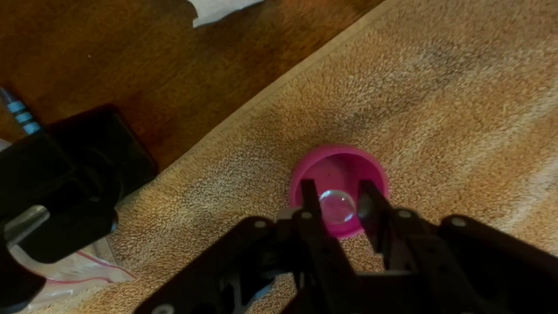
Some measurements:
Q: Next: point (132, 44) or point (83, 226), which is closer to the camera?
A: point (83, 226)
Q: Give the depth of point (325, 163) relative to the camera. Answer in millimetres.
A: 203 millimetres
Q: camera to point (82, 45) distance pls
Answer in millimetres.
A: 188 millimetres
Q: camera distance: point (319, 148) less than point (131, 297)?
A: yes
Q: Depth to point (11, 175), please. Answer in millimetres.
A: 140 millimetres
